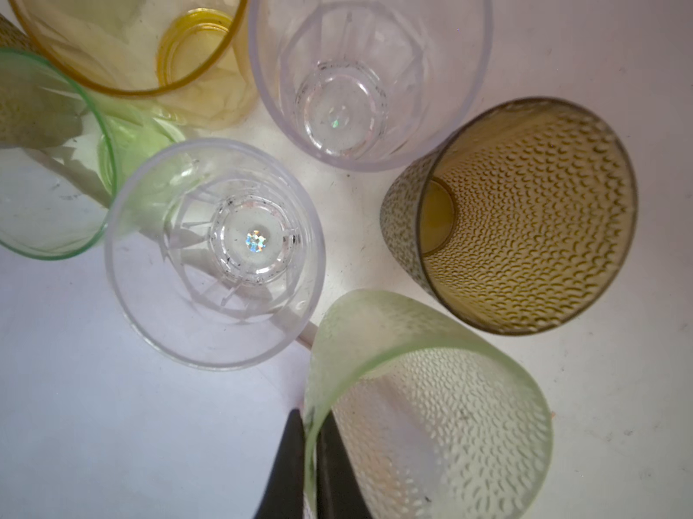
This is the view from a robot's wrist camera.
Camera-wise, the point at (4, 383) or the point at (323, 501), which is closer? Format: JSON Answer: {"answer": "point at (323, 501)"}
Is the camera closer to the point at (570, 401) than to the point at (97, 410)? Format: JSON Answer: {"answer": false}
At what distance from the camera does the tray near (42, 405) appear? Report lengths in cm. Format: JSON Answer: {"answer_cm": 18.6}
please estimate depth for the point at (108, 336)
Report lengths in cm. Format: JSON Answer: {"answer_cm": 18.9}
